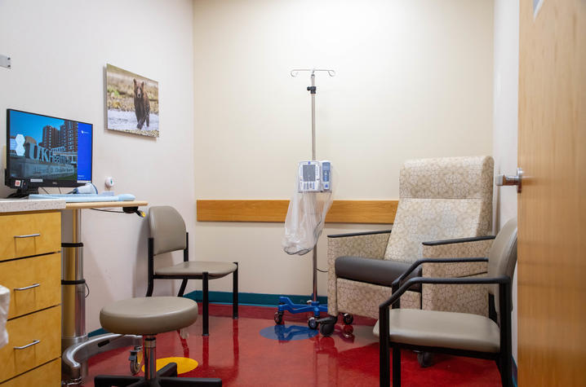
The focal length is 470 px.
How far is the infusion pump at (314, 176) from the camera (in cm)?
325.4
